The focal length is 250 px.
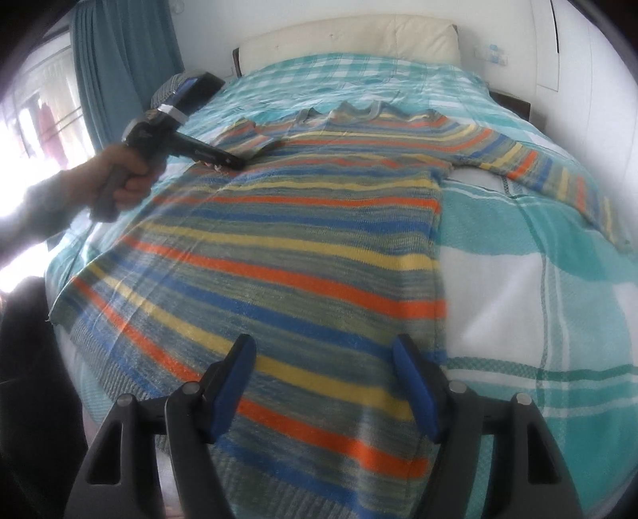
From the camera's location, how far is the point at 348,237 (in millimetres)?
162

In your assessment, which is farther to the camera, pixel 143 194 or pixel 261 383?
pixel 143 194

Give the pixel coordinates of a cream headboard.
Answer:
(351, 36)

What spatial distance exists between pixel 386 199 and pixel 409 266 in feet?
0.217

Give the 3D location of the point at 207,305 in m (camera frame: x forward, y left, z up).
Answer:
(0.146, 0.075, -0.021)

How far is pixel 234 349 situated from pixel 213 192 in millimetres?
213

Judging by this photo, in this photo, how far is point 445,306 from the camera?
0.393 feet

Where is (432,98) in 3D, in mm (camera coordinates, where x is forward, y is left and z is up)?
(456, -276, 440)

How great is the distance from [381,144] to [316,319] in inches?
9.59

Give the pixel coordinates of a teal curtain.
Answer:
[123, 52]

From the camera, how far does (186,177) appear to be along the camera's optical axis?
30.1cm

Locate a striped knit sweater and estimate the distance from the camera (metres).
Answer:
(302,239), 0.167 metres

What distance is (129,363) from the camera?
0.406 ft

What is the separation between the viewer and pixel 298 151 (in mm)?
290

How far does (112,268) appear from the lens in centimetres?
19.5

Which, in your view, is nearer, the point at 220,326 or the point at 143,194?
the point at 220,326

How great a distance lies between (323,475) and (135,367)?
0.449 feet

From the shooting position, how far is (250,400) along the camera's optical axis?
0.106 metres

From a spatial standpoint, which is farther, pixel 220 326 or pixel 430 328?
pixel 220 326

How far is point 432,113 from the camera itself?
0.308 meters
